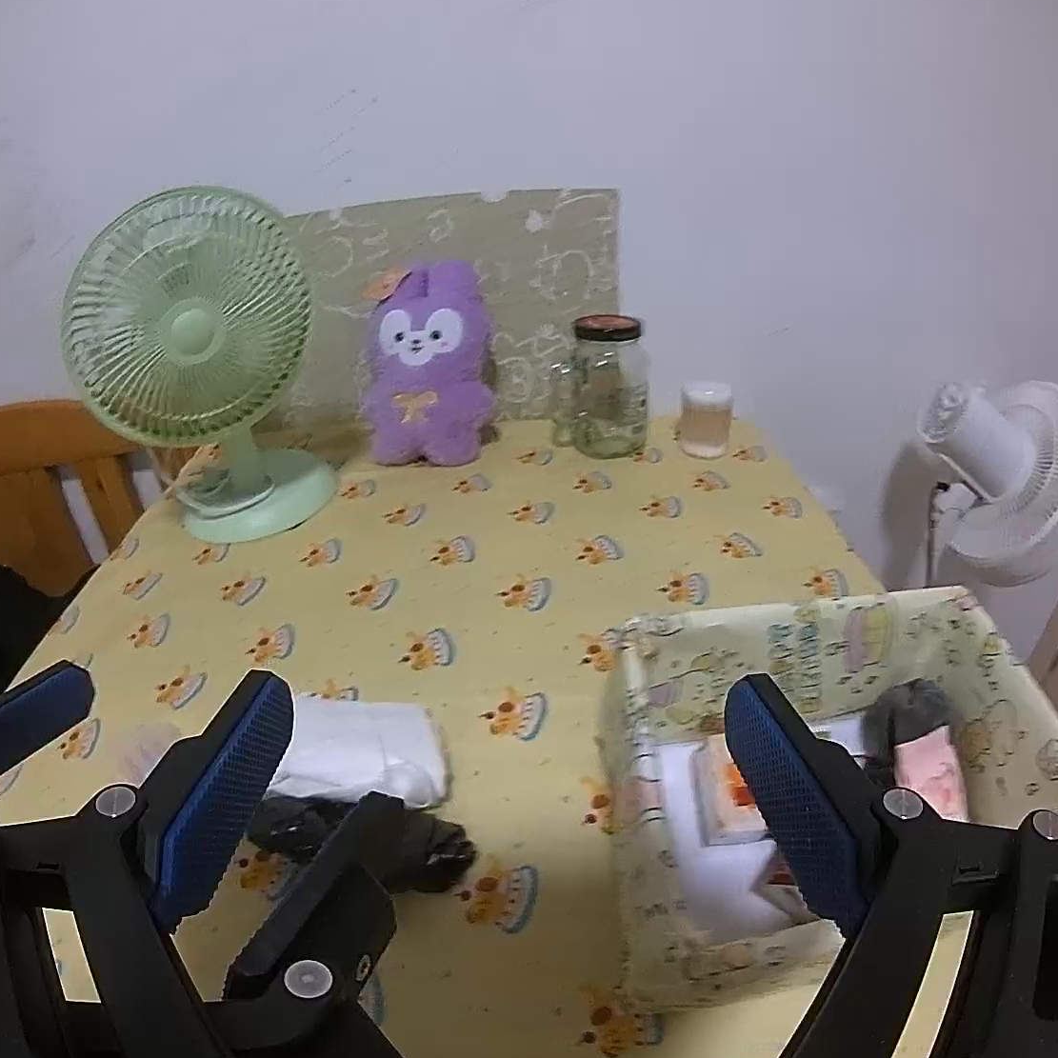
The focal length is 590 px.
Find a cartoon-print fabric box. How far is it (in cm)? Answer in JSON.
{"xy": [831, 652], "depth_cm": 25.1}
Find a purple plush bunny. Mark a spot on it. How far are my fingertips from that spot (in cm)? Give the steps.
Where the fingertips would meet: pixel (511, 681), depth ≈ 12.9 cm
Purple plush bunny: pixel (429, 403), depth ≈ 58.7 cm
Forward = object depth - fingertip depth = 58.7 - 12.9 = 45.8 cm
Right of the fingertips ≈ -8.0 cm
Down from the fingertips ≈ -15.5 cm
Distance = √(forward² + right² + down²) = √(45.8² + (-8.0)² + (-15.5)²) = 49.0 cm
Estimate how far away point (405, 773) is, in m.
0.261
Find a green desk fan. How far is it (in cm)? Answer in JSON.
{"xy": [186, 309], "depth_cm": 36.5}
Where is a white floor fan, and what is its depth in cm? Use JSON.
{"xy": [1006, 480], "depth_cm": 53.4}
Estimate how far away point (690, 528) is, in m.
0.485
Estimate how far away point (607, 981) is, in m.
0.191
